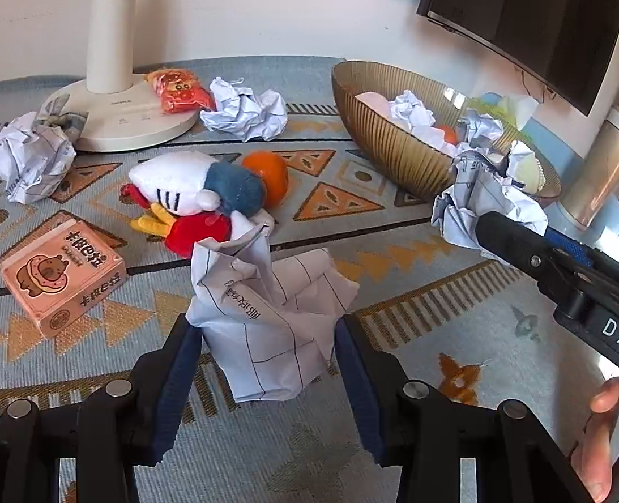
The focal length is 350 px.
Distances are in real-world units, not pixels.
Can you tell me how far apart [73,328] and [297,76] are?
416 millimetres

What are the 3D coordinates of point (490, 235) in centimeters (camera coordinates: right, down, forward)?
(9.0, -0.7, 15.6)

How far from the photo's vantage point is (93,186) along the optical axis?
0.681 ft

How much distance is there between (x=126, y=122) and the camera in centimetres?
24.5

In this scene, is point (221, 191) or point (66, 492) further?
point (221, 191)

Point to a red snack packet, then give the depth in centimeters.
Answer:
(179, 93), 26.0 centimeters

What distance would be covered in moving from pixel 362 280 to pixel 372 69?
29.6 cm

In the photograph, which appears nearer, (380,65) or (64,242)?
(64,242)

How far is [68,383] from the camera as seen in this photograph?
0.120 meters

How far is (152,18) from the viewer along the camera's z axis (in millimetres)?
304

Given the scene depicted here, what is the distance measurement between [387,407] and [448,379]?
0.132m

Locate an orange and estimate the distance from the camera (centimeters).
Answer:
(267, 175), 22.0 centimeters

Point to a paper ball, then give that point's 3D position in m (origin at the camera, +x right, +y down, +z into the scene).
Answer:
[269, 308], at (-0.012, 0.017, 0.104)

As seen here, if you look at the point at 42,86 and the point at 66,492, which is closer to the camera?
the point at 66,492

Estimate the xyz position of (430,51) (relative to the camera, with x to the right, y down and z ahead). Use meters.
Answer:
(0.230, -0.351, 0.527)

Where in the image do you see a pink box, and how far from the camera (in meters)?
(65, 277), 0.134 meters

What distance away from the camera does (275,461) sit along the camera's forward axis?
129 mm

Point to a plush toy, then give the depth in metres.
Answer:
(190,195), 0.186 metres

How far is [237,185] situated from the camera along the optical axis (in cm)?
18.9

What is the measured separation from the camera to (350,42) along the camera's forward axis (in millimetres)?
450

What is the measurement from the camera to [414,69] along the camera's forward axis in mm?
541

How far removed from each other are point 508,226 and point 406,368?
0.093m
